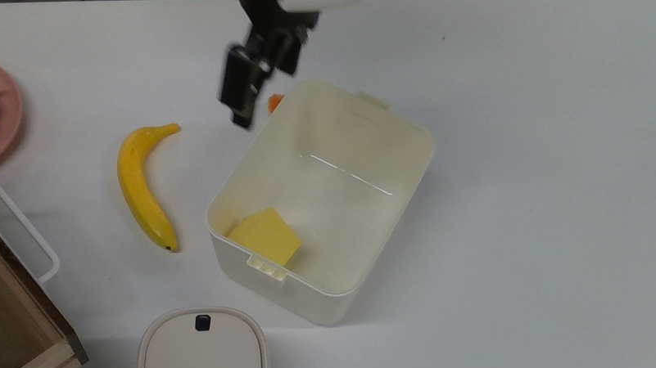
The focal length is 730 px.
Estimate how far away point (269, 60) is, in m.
0.646
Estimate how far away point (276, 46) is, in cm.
64.2
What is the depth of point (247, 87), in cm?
63.0
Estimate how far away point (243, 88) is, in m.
0.629
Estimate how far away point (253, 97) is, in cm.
65.7
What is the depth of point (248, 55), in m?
0.607
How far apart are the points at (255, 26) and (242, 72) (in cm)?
4.1
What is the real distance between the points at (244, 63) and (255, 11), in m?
0.043
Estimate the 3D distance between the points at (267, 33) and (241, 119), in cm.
9.1
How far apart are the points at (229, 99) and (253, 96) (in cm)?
2.4
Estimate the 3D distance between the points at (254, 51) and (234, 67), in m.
0.027
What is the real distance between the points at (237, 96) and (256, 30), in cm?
5.8
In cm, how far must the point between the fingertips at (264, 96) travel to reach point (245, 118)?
5.5
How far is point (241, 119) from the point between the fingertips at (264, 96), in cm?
5.8
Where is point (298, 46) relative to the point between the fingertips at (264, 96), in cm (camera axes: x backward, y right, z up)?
0.6, 3.4, 4.8
